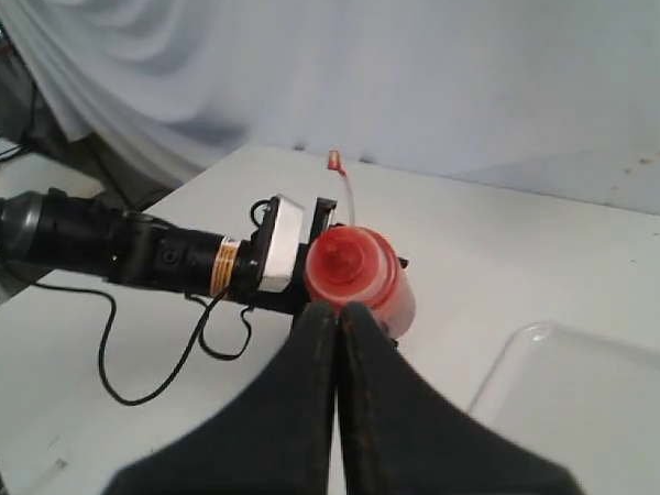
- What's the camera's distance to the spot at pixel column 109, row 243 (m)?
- Approx. 0.441 metres
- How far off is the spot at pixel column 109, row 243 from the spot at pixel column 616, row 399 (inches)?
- Approx. 18.0 inches
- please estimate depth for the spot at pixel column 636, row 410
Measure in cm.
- Approx. 48.2 centimetres
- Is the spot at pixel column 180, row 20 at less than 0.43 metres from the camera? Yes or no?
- No
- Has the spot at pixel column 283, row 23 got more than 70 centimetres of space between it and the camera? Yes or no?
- Yes
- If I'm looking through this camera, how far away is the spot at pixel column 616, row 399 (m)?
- Approx. 0.495 metres
